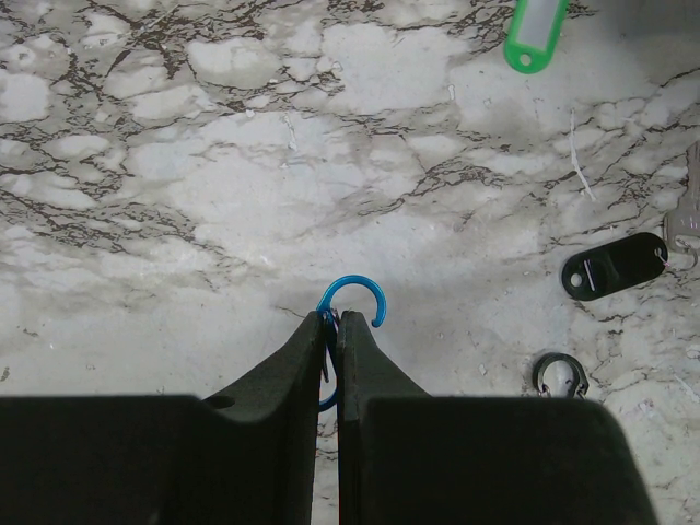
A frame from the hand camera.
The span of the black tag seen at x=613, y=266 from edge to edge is 2.2 centimetres.
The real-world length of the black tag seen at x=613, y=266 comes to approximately 5.1 centimetres.
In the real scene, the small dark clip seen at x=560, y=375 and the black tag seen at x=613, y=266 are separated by 5.4 centimetres, point to point.
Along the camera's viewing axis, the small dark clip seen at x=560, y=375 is 18.9 centimetres out.
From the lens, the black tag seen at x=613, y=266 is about 18.9 centimetres away.
